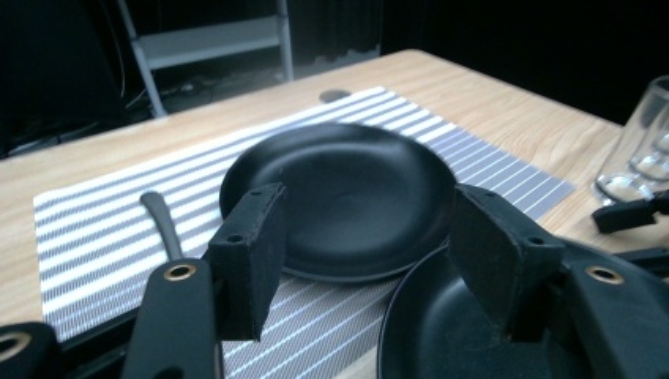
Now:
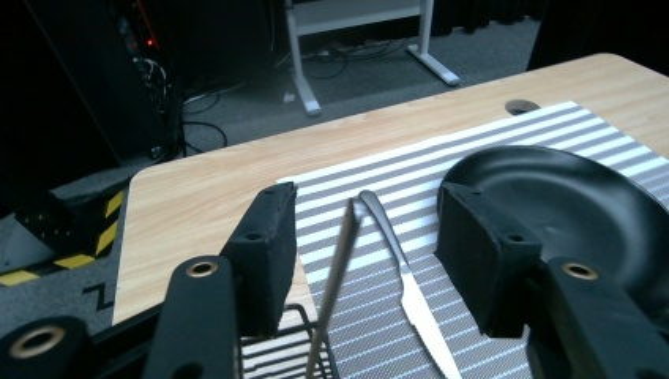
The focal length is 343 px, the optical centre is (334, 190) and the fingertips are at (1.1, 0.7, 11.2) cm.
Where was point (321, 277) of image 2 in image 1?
[63, 303]
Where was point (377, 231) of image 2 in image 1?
[156, 233]
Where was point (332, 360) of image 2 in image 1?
out of view
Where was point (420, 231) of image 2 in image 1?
[209, 224]
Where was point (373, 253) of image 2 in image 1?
[144, 260]
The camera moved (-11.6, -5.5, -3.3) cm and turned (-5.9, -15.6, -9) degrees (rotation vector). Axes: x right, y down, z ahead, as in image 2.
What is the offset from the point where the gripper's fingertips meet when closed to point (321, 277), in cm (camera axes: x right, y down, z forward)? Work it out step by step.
Match in image 1: (63, 303)
Lens distortion: small
Without the rotation = (63, 303) rotated by (5.9, 15.6, 9) degrees = (185, 222)
Disparity in x = 185 - 321 = -136 px
Pixels from centre = 185 - 334 = -149 px
Depth = (focal length × move right - pixels from centre × move ahead) / disparity = (343 × (-11.6) - (-149) × (-3.3)) / (-136) = (-3978.8 - 491.7) / (-136) = -4470.5 / (-136) = 32.9 cm
Right of the camera = (x - centre x) × depth / focal length = (321 - 334) × 32.9 / 343 = -1.2 cm
Down from the camera = (y - centre y) × depth / focal length = (277 - 190) × 32.9 / 343 = 8.3 cm
From the fingertips = (right, down, depth) - fingertips = (-1.2, 8.3, 32.9) - (1.1, 0.7, 11.2) = (-2.3, 7.6, 21.7) cm
Would closing now pinch that exact spot? no
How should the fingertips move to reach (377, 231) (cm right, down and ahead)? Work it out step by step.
Match in image 1: (156, 233)
Lens distortion: small
Without the rotation = (156, 233) rotated by (5.9, 15.6, 9) degrees = (261, 176)
Disparity in x = 261 - 377 = -116 px
Pixels from centre = 261 - 334 = -73 px
Depth = (focal length × move right - pixels from centre × move ahead) / disparity = (343 × (-11.6) - (-73) × (-3.3)) / (-116) = (-3978.8 - 240.9) / (-116) = -4219.7 / (-116) = 36.4 cm
Right of the camera = (x - centre x) × depth / focal length = (377 - 334) × 36.4 / 343 = 4.6 cm
Down from the camera = (y - centre y) × depth / focal length = (231 - 190) × 36.4 / 343 = 4.4 cm
From the fingertips = (right, down, depth) - fingertips = (4.6, 4.4, 36.4) - (1.1, 0.7, 11.2) = (3.5, 3.7, 25.2) cm
Would closing now pinch that exact spot? no
